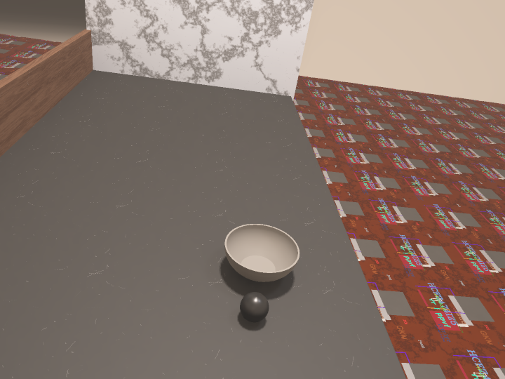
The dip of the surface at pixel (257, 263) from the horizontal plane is 0°.
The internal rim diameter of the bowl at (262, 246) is 11 cm.
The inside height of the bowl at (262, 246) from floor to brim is 4 cm.
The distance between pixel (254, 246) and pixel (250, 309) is 15 cm.
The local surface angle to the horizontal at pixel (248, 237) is 59°.
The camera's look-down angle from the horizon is 31°.
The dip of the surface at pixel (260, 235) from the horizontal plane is 63°.
